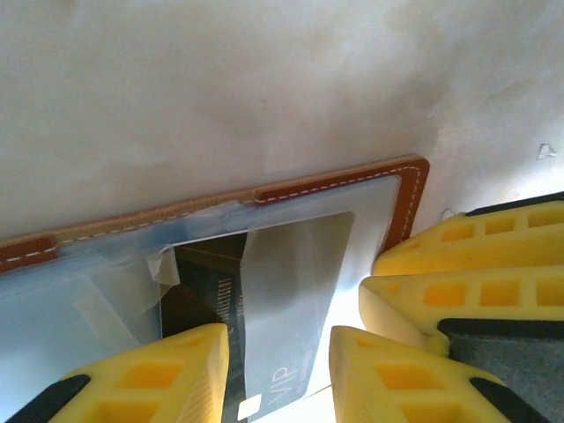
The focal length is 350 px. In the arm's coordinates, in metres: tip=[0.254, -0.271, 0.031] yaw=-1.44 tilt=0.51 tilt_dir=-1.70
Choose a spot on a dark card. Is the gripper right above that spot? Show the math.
Dark card: pixel (199, 295)
Going straight down, the gripper lands at: (260, 311)
Offset right in the picture ≈ -0.016 m
Offset up in the picture ≈ 0.014 m
Picture right, in the arm's axes = (cos(yaw), sin(yaw)) = (cos(-1.44), sin(-1.44)) = (0.130, -0.991)
Picture up, in the arm's axes = (-sin(yaw), cos(yaw)) = (0.991, 0.130)
Move = offset right * picture right + offset up * picture up = -0.016 * (0.130, -0.991) + 0.014 * (0.991, 0.130) = (0.012, 0.018) m
Target = tip + move = (0.254, -0.271) + (0.012, 0.018) = (0.266, -0.253) m
Distance to move = sqrt(0.012^2 + 0.018^2) = 0.022 m
Lined up (within 0.02 m)? 0.022 >= 0.02, so no
